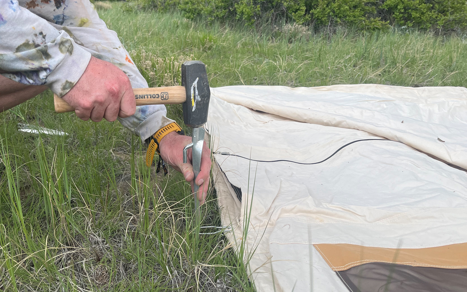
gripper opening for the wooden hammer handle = 2.7 cm.
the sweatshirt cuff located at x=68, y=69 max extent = 8.1 cm.
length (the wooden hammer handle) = 21.9 cm.
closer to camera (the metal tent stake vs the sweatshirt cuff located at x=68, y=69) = The sweatshirt cuff.
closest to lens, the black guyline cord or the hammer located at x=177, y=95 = The hammer.
